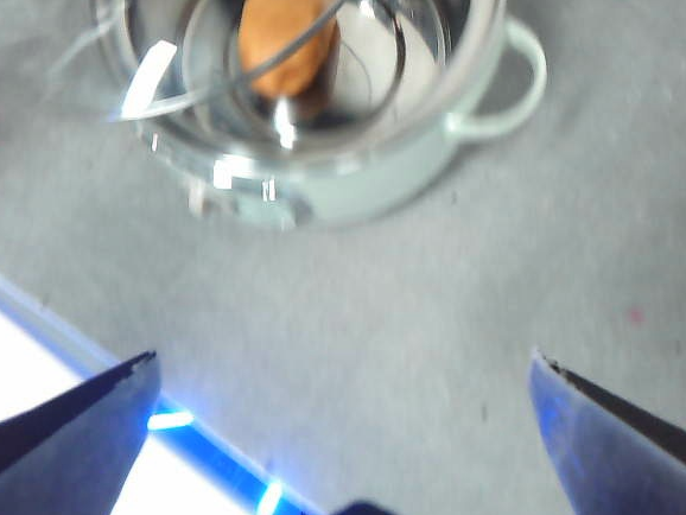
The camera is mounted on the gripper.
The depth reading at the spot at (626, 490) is 4 inches.
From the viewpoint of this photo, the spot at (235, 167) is 12 inches away.
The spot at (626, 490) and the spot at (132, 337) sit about 16 inches from each other.
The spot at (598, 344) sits 16 inches from the camera.
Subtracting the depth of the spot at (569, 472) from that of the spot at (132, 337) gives 12 inches.
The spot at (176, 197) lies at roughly 17 inches from the camera.
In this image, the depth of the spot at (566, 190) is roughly 16 inches.
